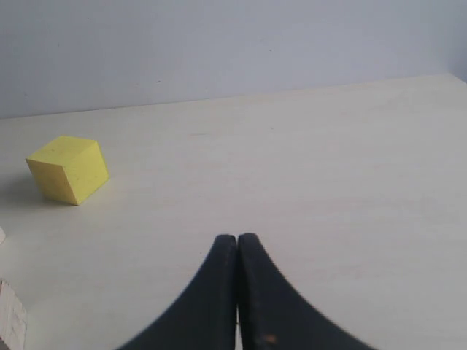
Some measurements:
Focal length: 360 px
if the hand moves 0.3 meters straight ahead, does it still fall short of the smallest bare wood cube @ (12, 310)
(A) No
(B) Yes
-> (A)
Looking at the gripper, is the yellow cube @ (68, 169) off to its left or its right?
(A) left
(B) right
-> (A)
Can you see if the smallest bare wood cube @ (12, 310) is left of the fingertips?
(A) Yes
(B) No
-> (A)
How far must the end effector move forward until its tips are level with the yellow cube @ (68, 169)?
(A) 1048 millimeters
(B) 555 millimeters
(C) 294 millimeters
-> (C)
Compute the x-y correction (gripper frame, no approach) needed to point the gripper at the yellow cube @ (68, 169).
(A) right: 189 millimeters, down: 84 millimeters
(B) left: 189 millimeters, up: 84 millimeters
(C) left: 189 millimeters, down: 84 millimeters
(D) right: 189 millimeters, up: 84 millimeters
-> (C)
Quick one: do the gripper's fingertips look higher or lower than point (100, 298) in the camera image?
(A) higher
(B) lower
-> (A)
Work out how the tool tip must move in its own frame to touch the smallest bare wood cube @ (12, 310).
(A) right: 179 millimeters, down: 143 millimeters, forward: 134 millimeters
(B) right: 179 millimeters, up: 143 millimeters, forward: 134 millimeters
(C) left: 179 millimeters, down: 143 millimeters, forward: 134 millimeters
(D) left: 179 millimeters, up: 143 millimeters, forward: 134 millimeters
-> (C)
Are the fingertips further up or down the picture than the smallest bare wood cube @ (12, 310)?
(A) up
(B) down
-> (A)
